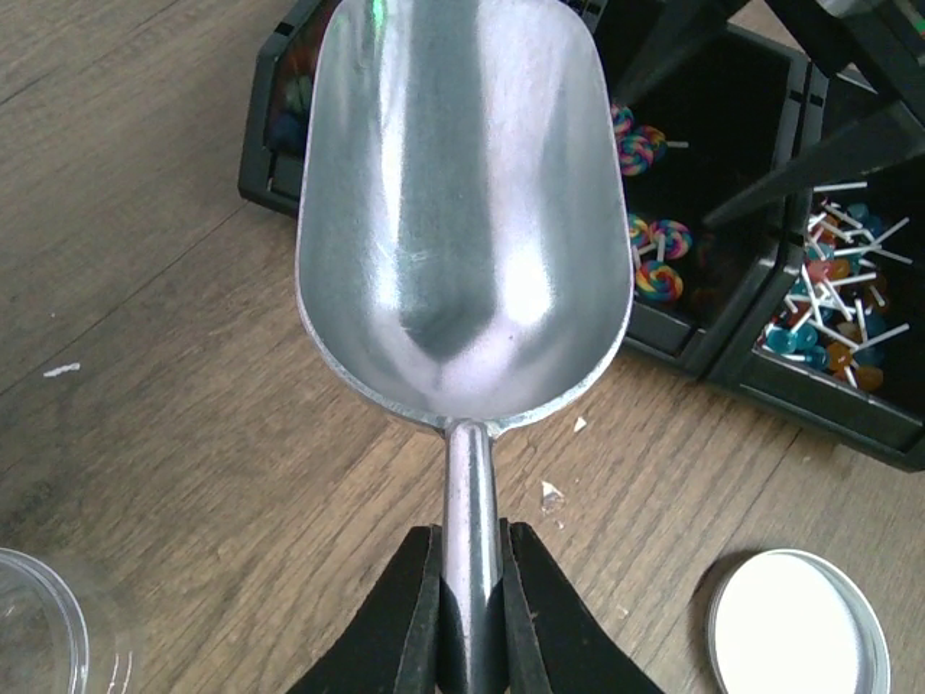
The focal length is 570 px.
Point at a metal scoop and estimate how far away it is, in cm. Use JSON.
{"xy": [464, 268], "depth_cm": 11.0}
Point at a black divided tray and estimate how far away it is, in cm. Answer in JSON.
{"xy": [882, 422], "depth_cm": 27.0}
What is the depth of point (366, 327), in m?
0.101
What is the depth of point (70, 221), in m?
0.283
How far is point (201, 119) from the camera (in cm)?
31.6
